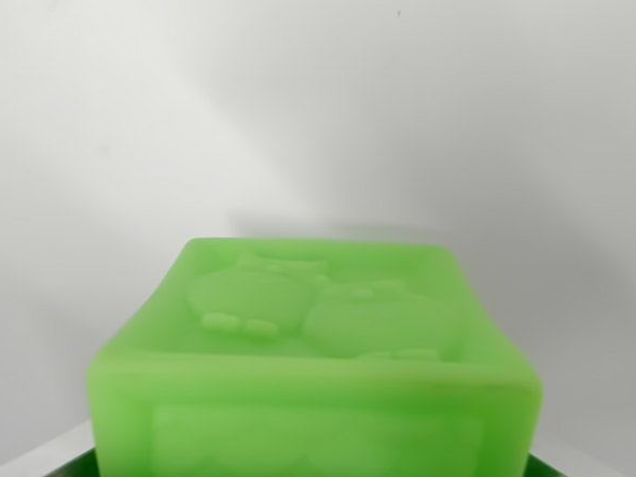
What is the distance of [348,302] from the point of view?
8.5cm

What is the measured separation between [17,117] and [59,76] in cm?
1.4

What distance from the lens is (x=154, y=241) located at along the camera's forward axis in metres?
0.138

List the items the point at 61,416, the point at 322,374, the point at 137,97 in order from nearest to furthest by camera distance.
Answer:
the point at 322,374, the point at 137,97, the point at 61,416

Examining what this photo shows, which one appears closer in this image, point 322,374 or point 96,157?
point 322,374

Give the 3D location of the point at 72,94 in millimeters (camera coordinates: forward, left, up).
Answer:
(128, 57, 33)

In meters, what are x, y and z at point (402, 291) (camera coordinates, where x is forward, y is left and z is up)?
(0.091, -0.014, -0.009)

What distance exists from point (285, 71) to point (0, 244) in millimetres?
83

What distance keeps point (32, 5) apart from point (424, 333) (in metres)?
0.111

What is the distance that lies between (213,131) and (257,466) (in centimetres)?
8.2

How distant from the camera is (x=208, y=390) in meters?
0.068

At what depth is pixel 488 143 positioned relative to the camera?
131 millimetres

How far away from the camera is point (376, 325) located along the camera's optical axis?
79 mm

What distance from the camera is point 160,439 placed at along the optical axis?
0.236 feet

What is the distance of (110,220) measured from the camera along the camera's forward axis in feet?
0.448

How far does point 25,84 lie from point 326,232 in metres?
0.078

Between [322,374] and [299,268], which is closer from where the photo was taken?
[322,374]

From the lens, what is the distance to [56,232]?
137 mm

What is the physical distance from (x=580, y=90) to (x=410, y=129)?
0.131 feet

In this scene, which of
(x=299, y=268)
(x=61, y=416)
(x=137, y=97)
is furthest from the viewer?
(x=61, y=416)

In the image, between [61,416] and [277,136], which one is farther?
[61,416]

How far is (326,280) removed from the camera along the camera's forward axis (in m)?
0.093

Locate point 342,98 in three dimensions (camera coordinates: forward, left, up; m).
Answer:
(0.128, -0.006, 0.033)
